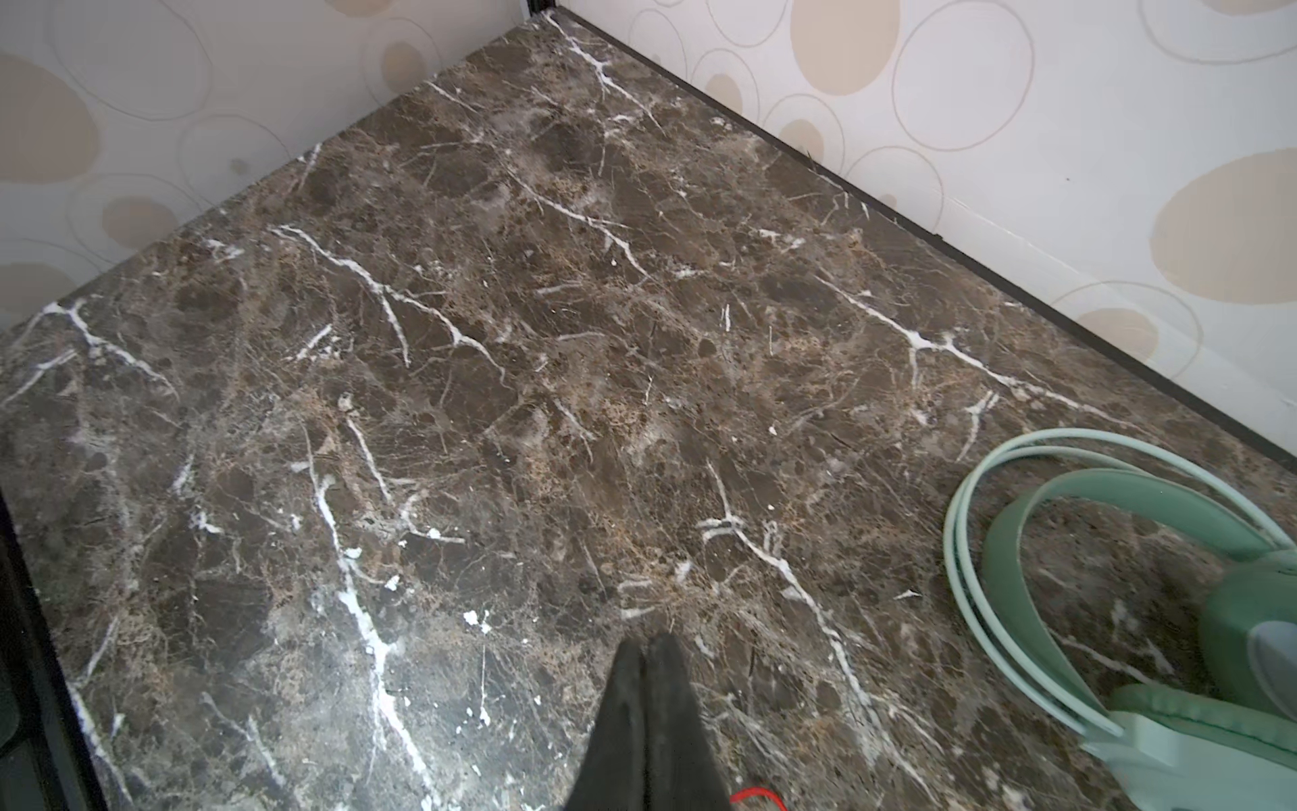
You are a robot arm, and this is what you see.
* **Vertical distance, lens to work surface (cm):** 33.6
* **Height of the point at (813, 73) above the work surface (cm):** 5.1
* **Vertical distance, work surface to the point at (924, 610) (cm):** 0.0
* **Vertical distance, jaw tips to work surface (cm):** 22.9
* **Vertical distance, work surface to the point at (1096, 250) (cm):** 3.5
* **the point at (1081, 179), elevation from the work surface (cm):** 7.3
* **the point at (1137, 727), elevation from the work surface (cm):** 5.9
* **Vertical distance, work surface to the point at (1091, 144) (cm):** 9.5
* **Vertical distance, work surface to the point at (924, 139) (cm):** 4.6
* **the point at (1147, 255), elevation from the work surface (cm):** 4.9
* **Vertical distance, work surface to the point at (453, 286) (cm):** 0.0
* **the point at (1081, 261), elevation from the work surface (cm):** 2.2
